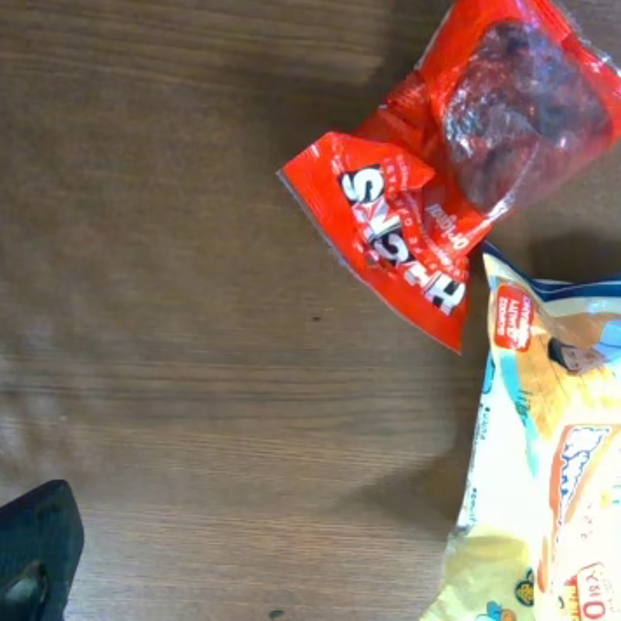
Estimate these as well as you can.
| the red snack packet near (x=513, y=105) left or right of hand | right |
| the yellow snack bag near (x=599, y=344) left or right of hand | right |
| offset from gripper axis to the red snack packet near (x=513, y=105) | right: 6 cm, up: 4 cm |
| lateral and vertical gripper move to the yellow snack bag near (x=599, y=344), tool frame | right: 10 cm, down: 5 cm |
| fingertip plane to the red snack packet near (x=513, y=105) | 19 cm |
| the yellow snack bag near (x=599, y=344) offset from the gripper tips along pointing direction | 14 cm |
